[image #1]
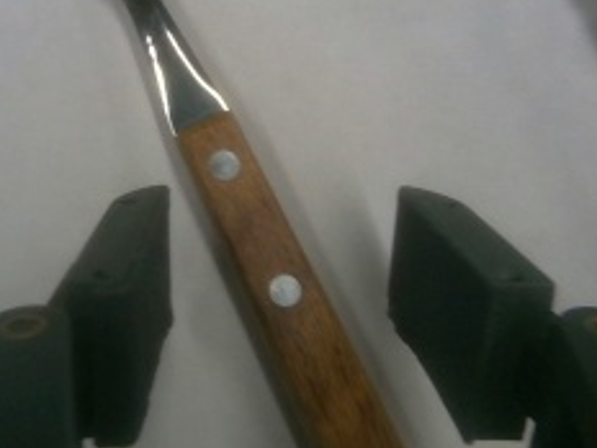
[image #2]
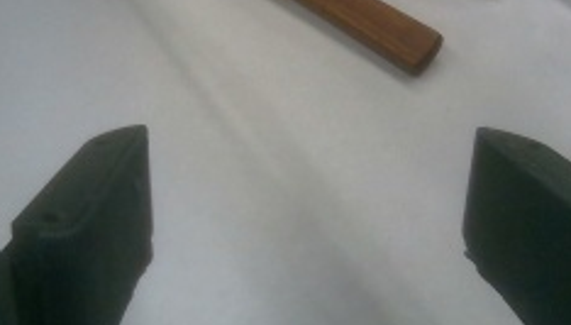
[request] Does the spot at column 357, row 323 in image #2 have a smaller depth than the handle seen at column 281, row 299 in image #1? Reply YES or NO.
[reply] NO
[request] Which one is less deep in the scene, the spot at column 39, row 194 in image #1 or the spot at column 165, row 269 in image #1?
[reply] the spot at column 165, row 269 in image #1
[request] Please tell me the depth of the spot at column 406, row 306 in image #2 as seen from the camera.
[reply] 15.2 cm
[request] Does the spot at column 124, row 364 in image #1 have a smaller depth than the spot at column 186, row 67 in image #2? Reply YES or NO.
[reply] YES
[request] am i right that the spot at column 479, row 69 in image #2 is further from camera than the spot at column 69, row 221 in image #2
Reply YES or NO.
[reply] YES
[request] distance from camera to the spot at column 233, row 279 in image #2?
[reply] 15.8 cm
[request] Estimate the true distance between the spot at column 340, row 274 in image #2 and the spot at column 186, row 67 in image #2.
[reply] 9.3 cm
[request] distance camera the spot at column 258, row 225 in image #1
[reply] 9.2 cm
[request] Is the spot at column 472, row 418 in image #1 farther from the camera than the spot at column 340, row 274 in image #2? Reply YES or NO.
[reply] NO
